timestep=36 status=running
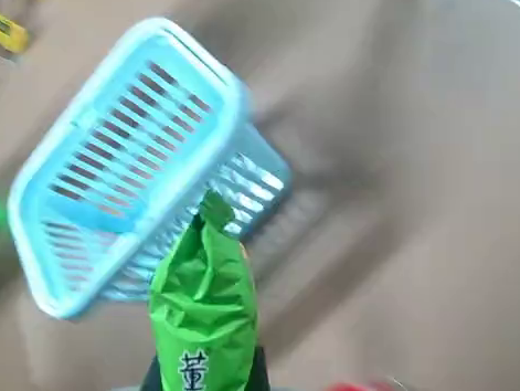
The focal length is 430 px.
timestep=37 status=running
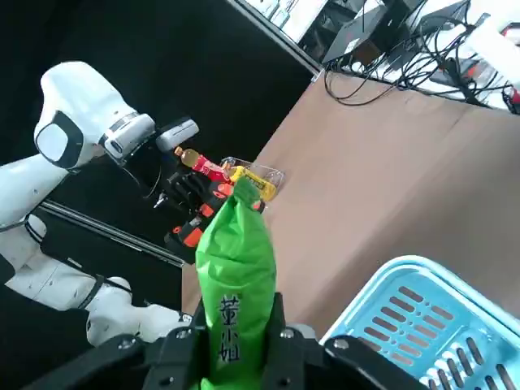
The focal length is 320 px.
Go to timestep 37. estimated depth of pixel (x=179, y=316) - 0.99 metres
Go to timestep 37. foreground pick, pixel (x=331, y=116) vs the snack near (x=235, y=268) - The snack near (x=235, y=268)
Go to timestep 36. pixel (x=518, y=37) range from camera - 0.46 metres
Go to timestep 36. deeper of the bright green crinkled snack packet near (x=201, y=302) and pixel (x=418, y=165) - Pixel (x=418, y=165)
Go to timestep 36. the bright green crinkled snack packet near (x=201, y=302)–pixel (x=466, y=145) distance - 0.41 metres
